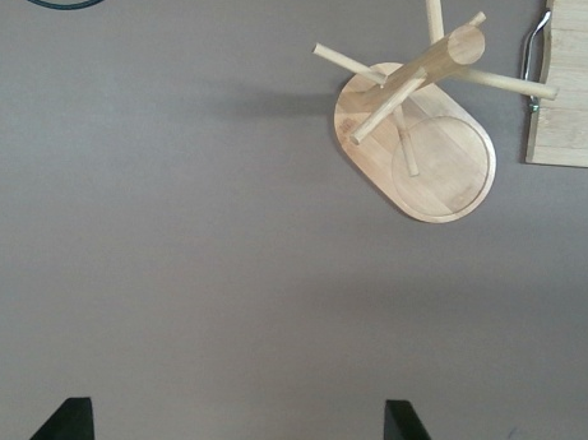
The spot at pixel <86, 371> appears at a camera distance of 24.4in.
distance from the spot at pixel <262, 251> to the spot at pixel <185, 153> is roughly 6.0in
The spot at pixel <194, 227> appears at a camera distance of 24.1in.
The depth at the spot at pixel <416, 239> is 24.9in.
The depth of the spot at pixel <24, 364> is 24.2in.
Along the camera's viewing axis, the spot at pixel <262, 251> is 24.4in out.
From the lens, the spot at pixel <185, 153> is about 23.7in away.
The distance from the camera to the spot at pixel <176, 52> is 23.2in.
